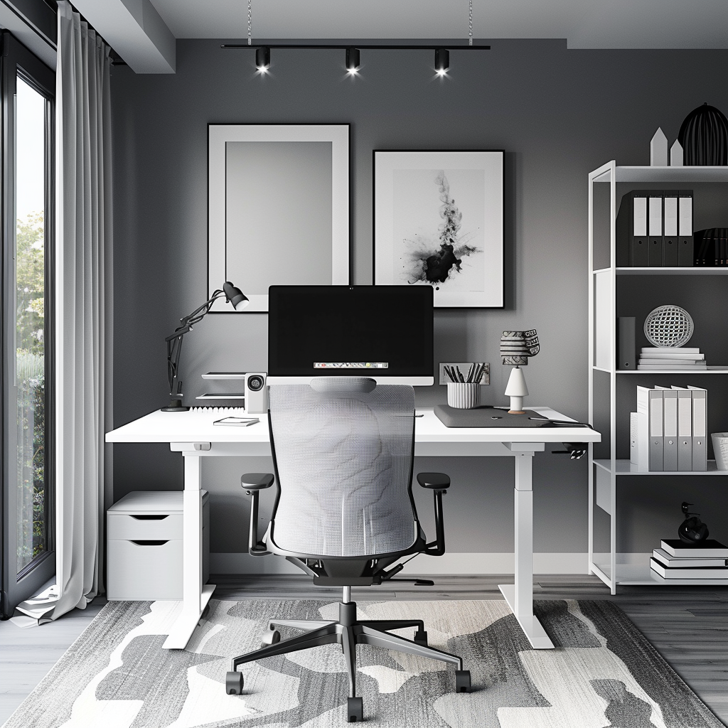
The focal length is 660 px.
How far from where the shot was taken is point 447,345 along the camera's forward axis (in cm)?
328

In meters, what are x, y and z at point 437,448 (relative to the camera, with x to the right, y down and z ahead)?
(0.29, 0.33, 2.57)

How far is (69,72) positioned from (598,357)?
2662 millimetres

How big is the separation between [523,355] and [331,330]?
0.87m

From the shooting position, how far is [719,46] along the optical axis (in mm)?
3217

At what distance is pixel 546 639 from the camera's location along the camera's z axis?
250 cm

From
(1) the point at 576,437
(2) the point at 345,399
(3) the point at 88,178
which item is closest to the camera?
(2) the point at 345,399

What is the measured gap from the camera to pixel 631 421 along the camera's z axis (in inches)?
124

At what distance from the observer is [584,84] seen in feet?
10.7

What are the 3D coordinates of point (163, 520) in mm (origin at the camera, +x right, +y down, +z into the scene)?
(-883, 686, 2902)

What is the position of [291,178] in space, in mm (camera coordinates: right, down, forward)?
(-355, -901, 3213)

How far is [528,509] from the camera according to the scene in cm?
263

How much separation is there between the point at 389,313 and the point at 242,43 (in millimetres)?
1548

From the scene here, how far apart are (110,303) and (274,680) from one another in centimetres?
188

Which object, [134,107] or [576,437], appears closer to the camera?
[576,437]

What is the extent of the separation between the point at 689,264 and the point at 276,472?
7.12 feet

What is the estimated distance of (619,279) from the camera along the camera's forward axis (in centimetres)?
326

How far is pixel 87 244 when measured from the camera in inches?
114

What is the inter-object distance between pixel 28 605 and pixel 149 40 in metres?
2.44

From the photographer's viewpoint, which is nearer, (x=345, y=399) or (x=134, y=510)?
(x=345, y=399)

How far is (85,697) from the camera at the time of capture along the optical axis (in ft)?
6.92

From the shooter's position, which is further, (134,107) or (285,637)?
(134,107)

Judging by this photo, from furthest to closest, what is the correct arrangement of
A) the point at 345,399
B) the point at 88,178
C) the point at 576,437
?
1. the point at 88,178
2. the point at 576,437
3. the point at 345,399
